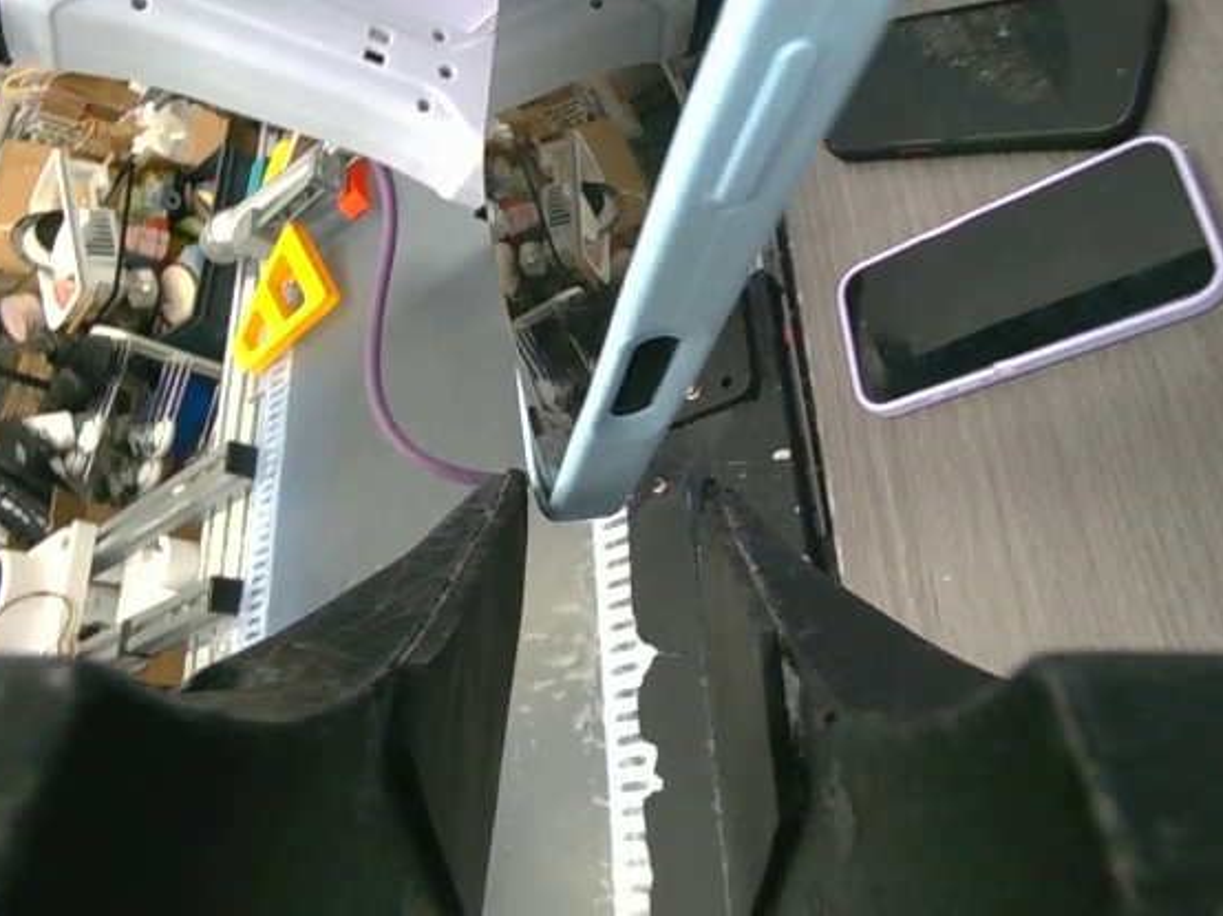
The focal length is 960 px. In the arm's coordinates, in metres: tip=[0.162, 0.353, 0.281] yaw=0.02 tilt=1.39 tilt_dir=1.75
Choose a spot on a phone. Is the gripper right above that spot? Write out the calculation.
Phone: at (1080, 263)
Spot straight below the gripper: (608, 497)
Error right in the picture ≈ 0.027 m
Error up in the picture ≈ 0.160 m
Picture right, in the arm's axes = (cos(yaw), sin(yaw)) = (cos(0.02), sin(0.02)) = (1.000, 0.020)
Picture up, in the arm's axes = (-sin(yaw), cos(yaw)) = (-0.020, 1.000)
Move = error right × picture right + error up × picture up = 0.027 × (1.000, 0.020) + 0.160 × (-0.020, 1.000) = (0.024, 0.161) m
New position = tip + move = (0.162, 0.353) + (0.024, 0.161) = (0.186, 0.514) m
Length of the move = √(0.024² + 0.161²) = 0.163 m
Lined up (within 0.02 m)? 0.163 ≥ 0.02, so no
